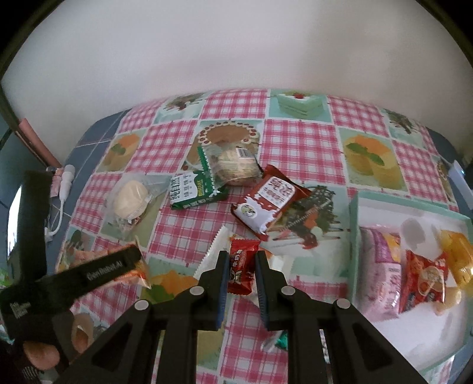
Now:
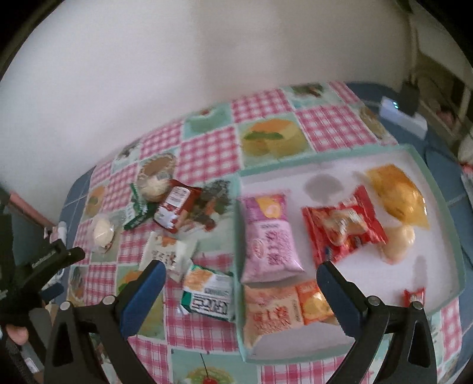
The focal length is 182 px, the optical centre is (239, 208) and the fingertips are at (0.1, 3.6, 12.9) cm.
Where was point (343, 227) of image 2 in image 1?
[433, 283]
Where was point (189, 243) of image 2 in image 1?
[286, 261]
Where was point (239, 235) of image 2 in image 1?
[356, 270]
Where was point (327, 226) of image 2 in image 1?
[423, 277]
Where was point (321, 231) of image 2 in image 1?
[413, 278]
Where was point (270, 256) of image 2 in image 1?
[387, 301]
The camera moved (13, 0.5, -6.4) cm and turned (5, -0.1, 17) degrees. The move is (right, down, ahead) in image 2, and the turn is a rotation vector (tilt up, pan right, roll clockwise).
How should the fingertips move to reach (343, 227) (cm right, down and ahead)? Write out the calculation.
Match in image 1: (433, 283)
Lens distortion: too large to triangulate
Depth: about 15.5 cm
Right of the camera: about 10.0 cm
Down from the camera: about 1.9 cm
From the fingertips = (right, down, depth) - fingertips = (10.0, 1.9, 15.5) - (0.1, 3.6, 12.9) = (9.9, -1.7, 2.6) cm
Between the fingers? no
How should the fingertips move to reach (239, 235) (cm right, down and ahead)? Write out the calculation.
Match in image 1: (356, 270)
Lens distortion: too large to triangulate
Depth: about 19.9 cm
Right of the camera: about -0.1 cm
Down from the camera: about 3.1 cm
From the fingertips = (right, down, depth) - fingertips = (-0.1, 3.1, 19.9) - (0.1, 3.6, 12.9) = (-0.2, -0.5, 7.0) cm
Between the fingers? no
